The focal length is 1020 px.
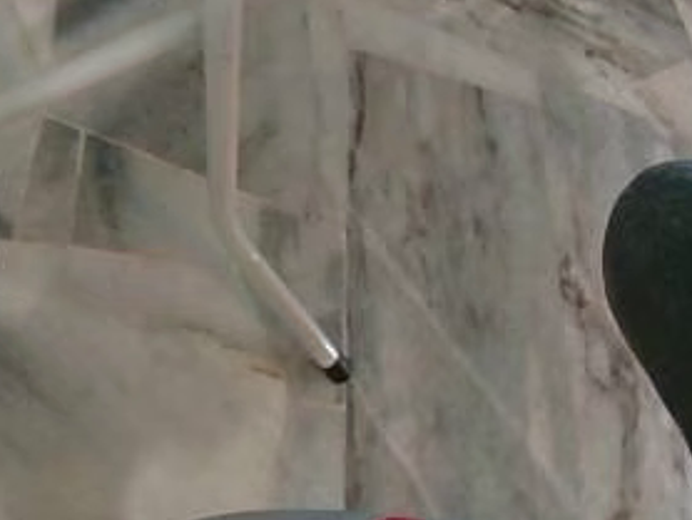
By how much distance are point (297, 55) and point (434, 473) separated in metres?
0.492

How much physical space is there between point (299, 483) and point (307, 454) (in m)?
0.030

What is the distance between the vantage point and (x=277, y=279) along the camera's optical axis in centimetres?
97.2

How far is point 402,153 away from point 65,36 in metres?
0.429

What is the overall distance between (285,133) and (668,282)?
1050 millimetres

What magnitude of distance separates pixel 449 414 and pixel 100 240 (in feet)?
1.399

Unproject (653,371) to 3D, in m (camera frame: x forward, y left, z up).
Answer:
(0.100, -0.029, -0.010)

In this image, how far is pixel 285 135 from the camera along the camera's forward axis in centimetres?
113.1

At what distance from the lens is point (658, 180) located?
4.10 inches

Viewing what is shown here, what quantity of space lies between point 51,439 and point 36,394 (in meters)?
0.040

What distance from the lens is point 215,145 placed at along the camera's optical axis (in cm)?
76.9

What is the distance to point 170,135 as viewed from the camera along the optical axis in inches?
40.58

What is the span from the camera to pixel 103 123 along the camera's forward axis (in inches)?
39.00

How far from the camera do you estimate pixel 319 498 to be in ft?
3.274

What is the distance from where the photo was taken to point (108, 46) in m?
0.703

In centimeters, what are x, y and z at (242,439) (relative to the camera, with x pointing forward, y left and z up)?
(97.0, 9.9, -16.7)

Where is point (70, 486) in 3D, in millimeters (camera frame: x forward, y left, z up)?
(862, 234, -191)

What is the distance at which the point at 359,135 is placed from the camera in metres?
1.190
